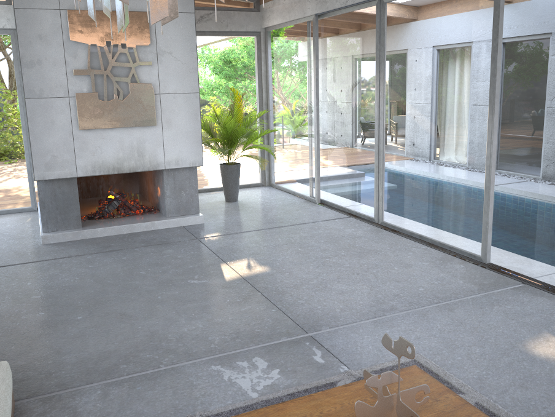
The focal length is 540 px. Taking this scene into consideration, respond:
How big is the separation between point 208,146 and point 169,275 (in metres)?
3.68

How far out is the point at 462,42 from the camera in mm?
5299

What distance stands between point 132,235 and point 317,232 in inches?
90.4

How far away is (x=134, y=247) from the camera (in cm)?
627

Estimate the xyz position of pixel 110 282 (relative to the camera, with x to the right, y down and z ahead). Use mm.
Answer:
(-1581, 699, 5143)

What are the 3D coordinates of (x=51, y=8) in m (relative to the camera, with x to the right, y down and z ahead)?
(-2.53, -2.23, 6.04)

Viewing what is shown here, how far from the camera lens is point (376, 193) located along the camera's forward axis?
6.94m

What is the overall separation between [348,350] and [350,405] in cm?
124

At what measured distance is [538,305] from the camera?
14.3 ft

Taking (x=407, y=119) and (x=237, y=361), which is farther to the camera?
(x=407, y=119)

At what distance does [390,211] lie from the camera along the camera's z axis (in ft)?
22.0

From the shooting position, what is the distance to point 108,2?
145 centimetres

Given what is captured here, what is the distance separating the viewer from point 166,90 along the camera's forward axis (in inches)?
265

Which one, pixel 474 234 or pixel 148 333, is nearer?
pixel 148 333

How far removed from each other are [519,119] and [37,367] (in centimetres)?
910

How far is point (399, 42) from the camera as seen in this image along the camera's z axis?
6.17m

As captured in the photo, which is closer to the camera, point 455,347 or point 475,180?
point 455,347

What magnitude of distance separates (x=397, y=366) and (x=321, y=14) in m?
5.61

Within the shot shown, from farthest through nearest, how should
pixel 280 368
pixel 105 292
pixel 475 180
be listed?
pixel 475 180
pixel 105 292
pixel 280 368

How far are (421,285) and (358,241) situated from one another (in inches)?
58.1

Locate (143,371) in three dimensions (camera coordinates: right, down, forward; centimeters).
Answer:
(-86, 105, 353)

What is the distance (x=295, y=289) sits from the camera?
4.85 meters

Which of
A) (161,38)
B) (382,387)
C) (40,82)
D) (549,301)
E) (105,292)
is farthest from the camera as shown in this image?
(161,38)
